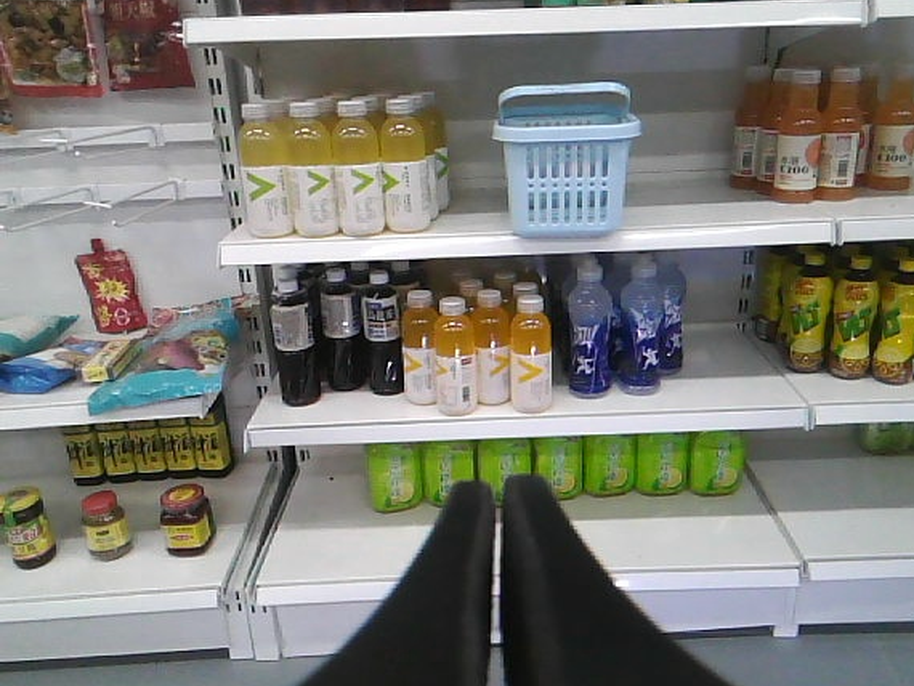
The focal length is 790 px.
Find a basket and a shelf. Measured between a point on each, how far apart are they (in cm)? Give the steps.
Basket: at (562, 183), depth ≈ 106.2 cm
Shelf: at (706, 226), depth ≈ 113.4 cm
Gap across the image ≈ 21.9 cm
Depth gap = 113.4 − 106.2 = 7.2 cm
Straight-line distance = √(gap across the image² + depth gap²) = √(21.9² + 7.2²) = 23.1 cm
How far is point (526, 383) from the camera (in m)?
1.224
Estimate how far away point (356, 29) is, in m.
1.012
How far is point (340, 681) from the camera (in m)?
0.076
